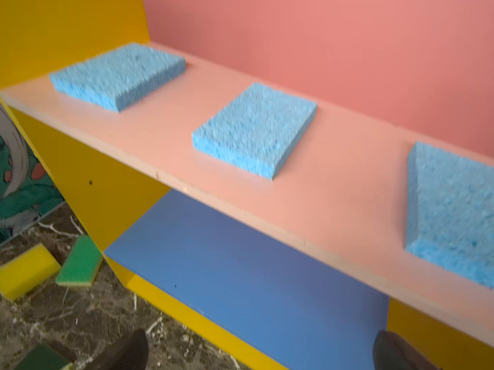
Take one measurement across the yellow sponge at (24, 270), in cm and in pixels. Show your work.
Real size ≈ 7.4 cm
Endpoints: (16, 257), (34, 286)
Size in the image = sqrt((34 - 16)^2 + (286 - 257)^2) = 34 px
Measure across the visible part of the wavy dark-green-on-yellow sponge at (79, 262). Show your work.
Real size ≈ 7.6 cm
Endpoints: (68, 257), (97, 271)
Size in the image = sqrt((97 - 68)^2 + (271 - 257)^2) = 32 px
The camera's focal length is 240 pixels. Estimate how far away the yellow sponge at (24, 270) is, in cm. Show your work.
Depth = focal length * real size / size in the image = 240 * 7.4 / 34 = 52.2 cm
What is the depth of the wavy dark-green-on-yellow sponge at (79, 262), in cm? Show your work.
Depth = focal length * real size / size in the image = 240 * 7.6 / 32 = 57.0 cm
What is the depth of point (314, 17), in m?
0.419
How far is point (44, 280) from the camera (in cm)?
51.7
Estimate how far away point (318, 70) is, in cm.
46.5
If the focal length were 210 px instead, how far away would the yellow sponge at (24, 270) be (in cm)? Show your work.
Depth = focal length * real size / size in the image = 210 * 7.4 / 34 = 45.7 cm
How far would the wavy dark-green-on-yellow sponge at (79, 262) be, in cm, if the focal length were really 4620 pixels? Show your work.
Depth = focal length * real size / size in the image = 4620 * 7.6 / 32 = 1097.2 cm
